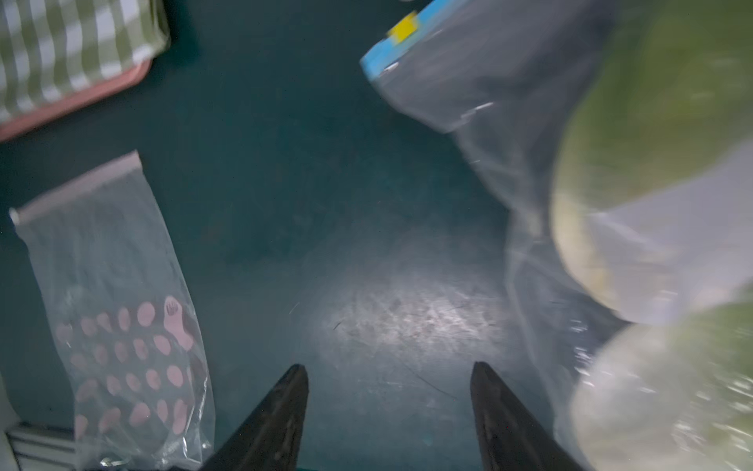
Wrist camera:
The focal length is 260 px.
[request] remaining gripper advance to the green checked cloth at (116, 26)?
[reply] About 9.5in along the axis.
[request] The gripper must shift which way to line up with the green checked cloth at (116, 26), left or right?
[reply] Should be left.
